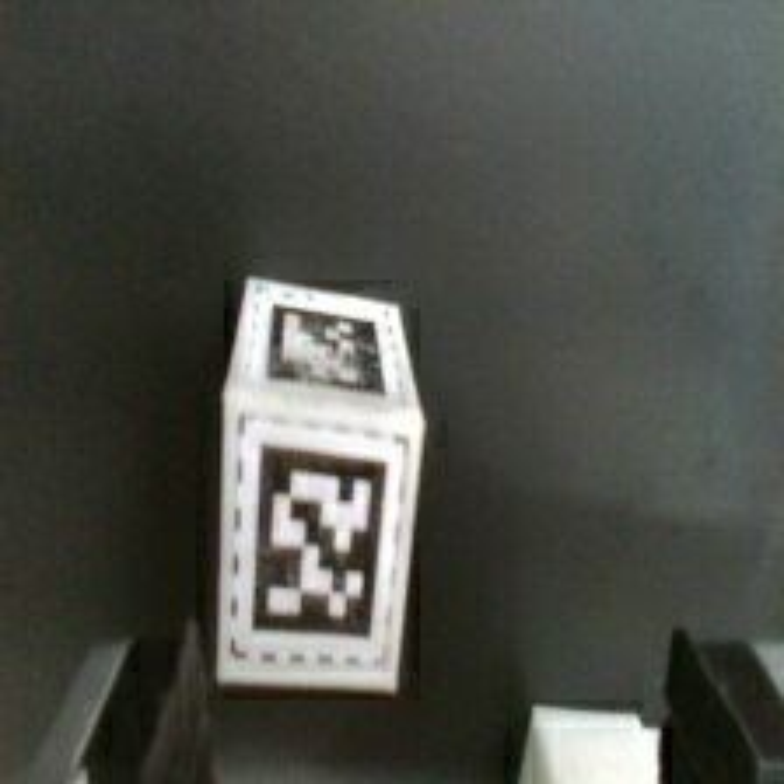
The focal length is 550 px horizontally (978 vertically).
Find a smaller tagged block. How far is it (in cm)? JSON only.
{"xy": [323, 421], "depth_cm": 8.6}
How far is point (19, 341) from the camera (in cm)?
10.6
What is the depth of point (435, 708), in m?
0.142
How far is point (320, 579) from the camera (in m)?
0.092
